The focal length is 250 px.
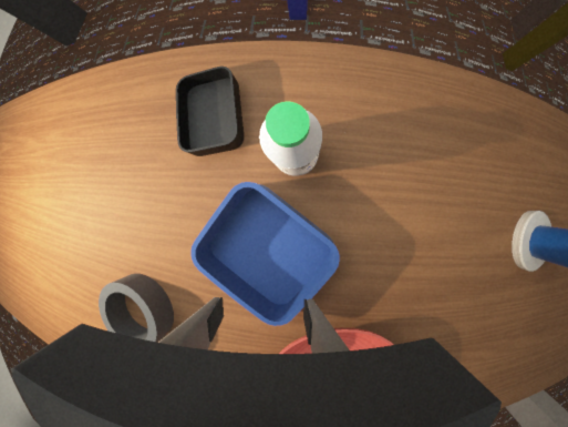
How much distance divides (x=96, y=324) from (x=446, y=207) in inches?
22.39

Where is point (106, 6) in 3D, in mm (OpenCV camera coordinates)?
(-1509, -1738, 1253)

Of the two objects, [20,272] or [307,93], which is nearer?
[307,93]

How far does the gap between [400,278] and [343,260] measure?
7.7cm

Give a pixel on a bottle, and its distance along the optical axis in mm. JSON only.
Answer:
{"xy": [289, 133], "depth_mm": 162}

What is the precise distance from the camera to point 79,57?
1.297m

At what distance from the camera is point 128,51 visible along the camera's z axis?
1251 mm

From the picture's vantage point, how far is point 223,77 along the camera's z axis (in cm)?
27.8

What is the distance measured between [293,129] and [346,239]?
6.42 inches

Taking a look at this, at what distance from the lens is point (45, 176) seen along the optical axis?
327mm

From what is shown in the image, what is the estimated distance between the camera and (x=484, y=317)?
0.272 m

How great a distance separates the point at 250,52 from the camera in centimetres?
28.1

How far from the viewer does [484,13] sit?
1000 mm

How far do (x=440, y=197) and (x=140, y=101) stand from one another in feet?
1.389

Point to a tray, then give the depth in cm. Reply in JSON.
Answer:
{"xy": [264, 253], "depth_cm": 29.1}

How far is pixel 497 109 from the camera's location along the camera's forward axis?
25.2 centimetres

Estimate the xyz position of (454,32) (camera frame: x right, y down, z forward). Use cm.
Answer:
(108.5, -111.9, 105.2)

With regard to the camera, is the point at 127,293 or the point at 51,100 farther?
the point at 51,100
